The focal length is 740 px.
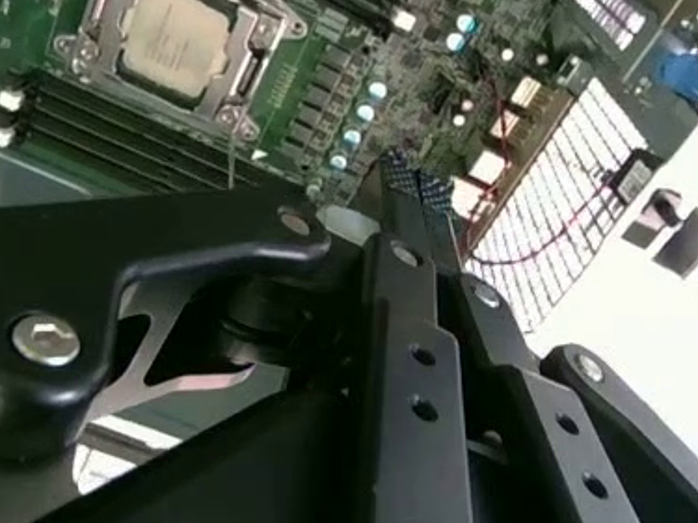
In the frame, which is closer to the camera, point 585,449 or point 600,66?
point 585,449

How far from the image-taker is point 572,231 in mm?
259

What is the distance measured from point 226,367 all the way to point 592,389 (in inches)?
2.14

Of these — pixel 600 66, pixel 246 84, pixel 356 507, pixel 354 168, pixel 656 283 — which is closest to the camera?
pixel 356 507

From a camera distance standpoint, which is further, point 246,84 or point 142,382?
point 246,84

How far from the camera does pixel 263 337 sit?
11.0cm

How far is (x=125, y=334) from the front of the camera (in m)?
0.095

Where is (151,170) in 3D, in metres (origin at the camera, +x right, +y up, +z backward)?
(-0.099, 0.046, -0.370)

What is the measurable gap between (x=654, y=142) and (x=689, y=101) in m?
0.018

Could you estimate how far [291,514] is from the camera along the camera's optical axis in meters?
0.071

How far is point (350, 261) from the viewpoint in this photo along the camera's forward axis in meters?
0.120

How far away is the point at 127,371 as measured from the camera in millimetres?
94

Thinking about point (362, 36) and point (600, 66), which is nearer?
point (600, 66)

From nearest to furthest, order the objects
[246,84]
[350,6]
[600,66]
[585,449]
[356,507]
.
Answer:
[356,507] < [585,449] < [600,66] < [350,6] < [246,84]

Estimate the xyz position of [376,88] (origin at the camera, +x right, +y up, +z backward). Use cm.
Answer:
(1.3, 7.9, -33.7)

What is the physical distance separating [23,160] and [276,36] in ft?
0.474

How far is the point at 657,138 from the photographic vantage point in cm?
23.8

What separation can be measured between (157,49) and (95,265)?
0.885 ft

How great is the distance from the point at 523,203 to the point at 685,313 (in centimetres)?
18.2

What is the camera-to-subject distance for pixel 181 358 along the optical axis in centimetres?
10.6

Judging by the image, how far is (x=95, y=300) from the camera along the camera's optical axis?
0.080 meters

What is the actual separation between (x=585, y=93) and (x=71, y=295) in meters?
0.268

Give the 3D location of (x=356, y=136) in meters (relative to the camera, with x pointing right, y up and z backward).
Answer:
(0.003, 0.059, -0.350)
